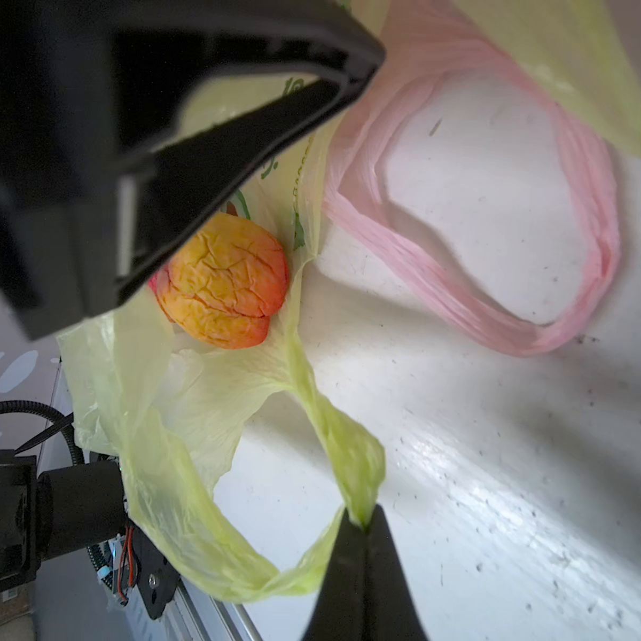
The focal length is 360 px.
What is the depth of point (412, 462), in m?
0.163
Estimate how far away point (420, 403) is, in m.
0.162
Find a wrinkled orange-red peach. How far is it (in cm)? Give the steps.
Position in the image: (220, 286)
Opposite edges: (190, 334), (269, 233)
Apparent span = √((269 − 190)² + (334 − 233)²) = 128 px
Physical span ≈ 6.1 cm
Distance = focal length × physical span ÷ apparent span = 360 × 6.1 ÷ 128 = 17.2 cm
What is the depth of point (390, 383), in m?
0.172
